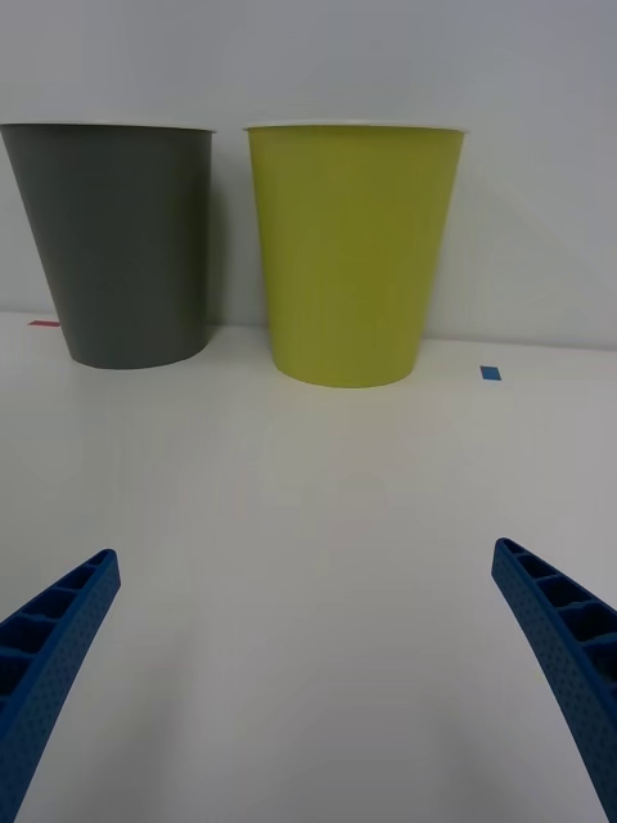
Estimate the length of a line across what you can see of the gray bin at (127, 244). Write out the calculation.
Physical size ~ 23.2 cm
Opposite edges: (101, 368), (106, 125)
Size in the image = sqrt((106 - 101)**2 + (368 - 125)**2) = 243 px
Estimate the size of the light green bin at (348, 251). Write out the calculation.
Physical size ~ 22.6 cm
Opposite edges: (356, 125), (356, 387)
Size in the image = 387 - 125 = 262 px
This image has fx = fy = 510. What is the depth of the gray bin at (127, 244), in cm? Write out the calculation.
Distance from the camera = focal length * physical size / size in the image = 510 * 23.2 / 243 = 48.7 cm
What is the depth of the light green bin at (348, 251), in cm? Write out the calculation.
Distance from the camera = focal length * physical size / size in the image = 510 * 22.6 / 262 = 44.0 cm
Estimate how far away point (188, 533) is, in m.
0.307
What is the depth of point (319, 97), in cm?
53.3
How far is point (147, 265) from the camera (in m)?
0.487
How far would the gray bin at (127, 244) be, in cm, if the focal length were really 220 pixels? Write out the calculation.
Distance from the camera = focal length * physical size / size in the image = 220 * 23.2 / 243 = 21.0 cm
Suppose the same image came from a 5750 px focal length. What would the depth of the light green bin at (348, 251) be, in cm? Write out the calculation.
Distance from the camera = focal length * physical size / size in the image = 5750 * 22.6 / 262 = 496.0 cm
